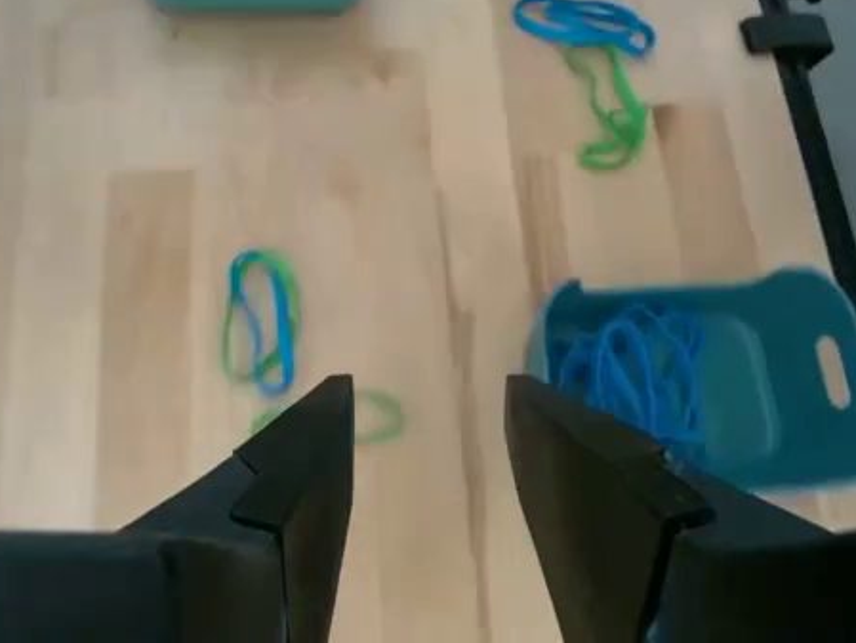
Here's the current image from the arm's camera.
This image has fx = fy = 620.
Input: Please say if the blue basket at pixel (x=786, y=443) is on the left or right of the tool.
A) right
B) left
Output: A
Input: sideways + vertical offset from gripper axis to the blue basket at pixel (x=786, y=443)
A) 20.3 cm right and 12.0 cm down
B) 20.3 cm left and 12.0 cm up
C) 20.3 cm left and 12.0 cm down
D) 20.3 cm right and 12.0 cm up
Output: A
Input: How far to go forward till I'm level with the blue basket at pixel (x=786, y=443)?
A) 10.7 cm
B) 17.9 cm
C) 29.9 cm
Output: B
